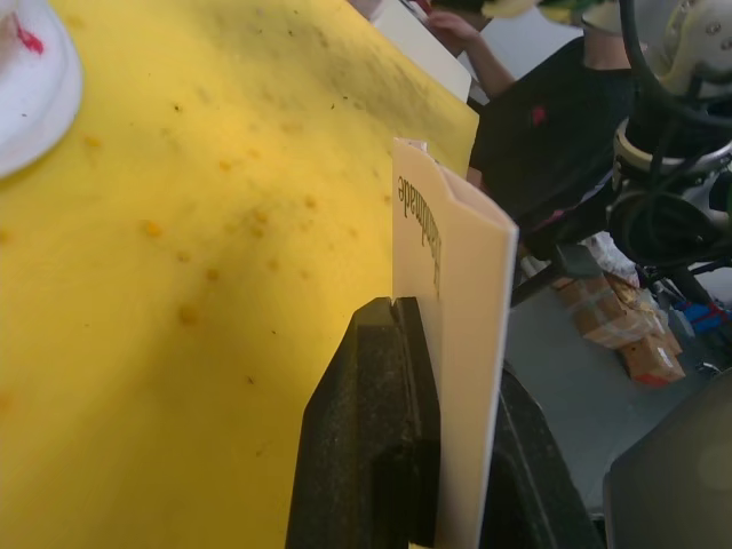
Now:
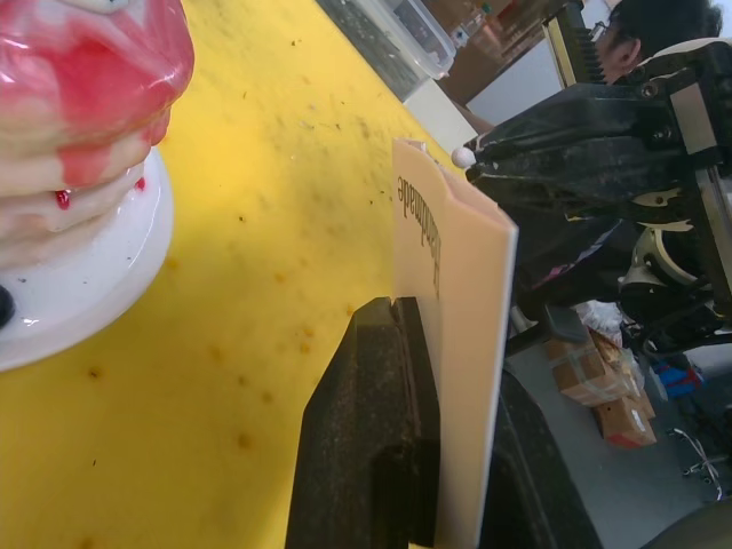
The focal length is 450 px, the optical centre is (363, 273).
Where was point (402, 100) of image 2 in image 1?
[369, 18]
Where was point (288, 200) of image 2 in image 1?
[233, 95]
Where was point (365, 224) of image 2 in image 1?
[326, 125]
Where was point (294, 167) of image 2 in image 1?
[239, 66]
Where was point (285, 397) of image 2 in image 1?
[234, 275]
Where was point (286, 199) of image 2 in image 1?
[230, 94]
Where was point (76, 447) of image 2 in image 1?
out of view
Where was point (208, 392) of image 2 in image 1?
[138, 263]
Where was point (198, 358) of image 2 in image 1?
[124, 230]
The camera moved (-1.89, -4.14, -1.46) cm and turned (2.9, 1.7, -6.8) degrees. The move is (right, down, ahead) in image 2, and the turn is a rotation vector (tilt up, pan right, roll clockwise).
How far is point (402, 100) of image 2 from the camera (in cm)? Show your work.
Same point in image 1: (369, 18)
Lens distortion: small
With the camera's turn undone = (369, 18) rotated by (-2.9, -1.7, 6.8) degrees = (384, 49)
Shift in y = 49 − 100 = -51 px
Pixels from centre = 49 − 273 = -224 px
Depth = (focal length × move down − pixels from centre × move ahead) ÷ shift = (450 × (-4.14) − (-224) × (-1.46)) ÷ (-51) = (-1863 − 327.04) ÷ (-51) = -2190.04 ÷ (-51) = 42.9 cm
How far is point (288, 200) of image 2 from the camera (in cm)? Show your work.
Same point in image 1: (233, 95)
Lens distortion: small
With the camera's turn undone = (233, 95) rotated by (-2.9, -1.7, 6.8) degrees = (242, 105)
Shift in y = 105 − 200 = -95 px
Pixels from centre = 105 − 273 = -168 px
Depth = (focal length × move down − pixels from centre × move ahead) ÷ shift = (450 × (-4.14) − (-168) × (-1.46)) ÷ (-95) = (-1863 − 245.28) ÷ (-95) = -2108.28 ÷ (-95) = 22.2 cm
